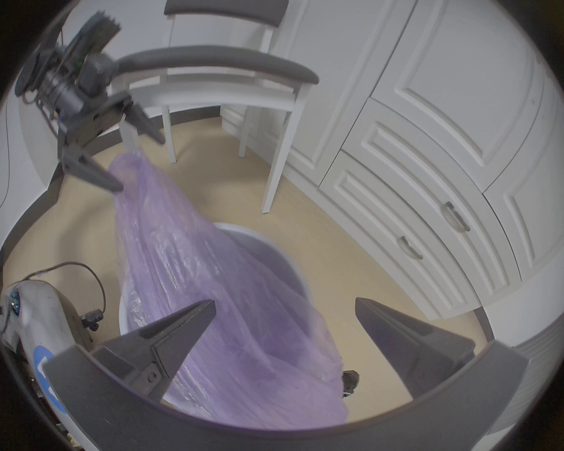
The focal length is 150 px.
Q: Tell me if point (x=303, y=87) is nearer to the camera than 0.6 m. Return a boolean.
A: True
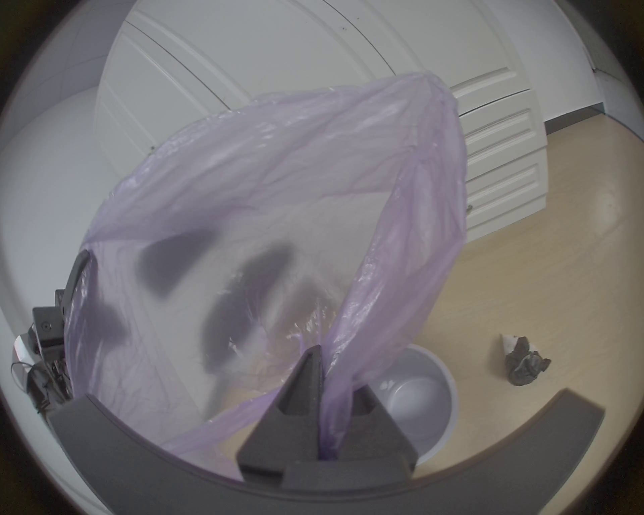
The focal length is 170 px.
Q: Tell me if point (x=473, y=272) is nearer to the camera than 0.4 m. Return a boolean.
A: False
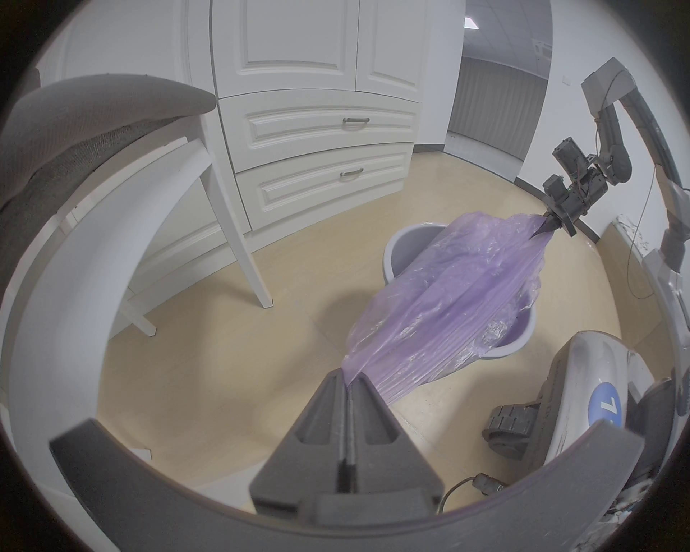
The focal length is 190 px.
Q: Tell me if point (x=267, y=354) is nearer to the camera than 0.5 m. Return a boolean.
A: True
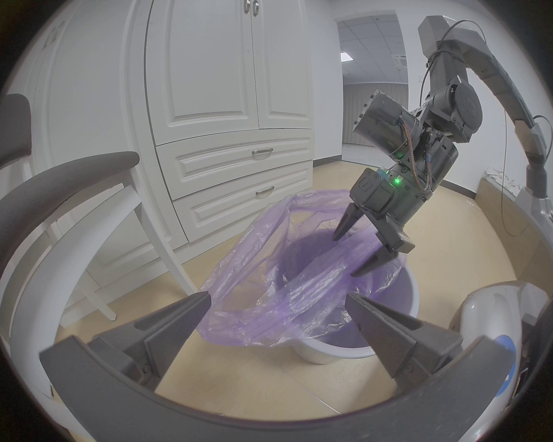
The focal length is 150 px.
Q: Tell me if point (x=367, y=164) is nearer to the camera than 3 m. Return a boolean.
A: True
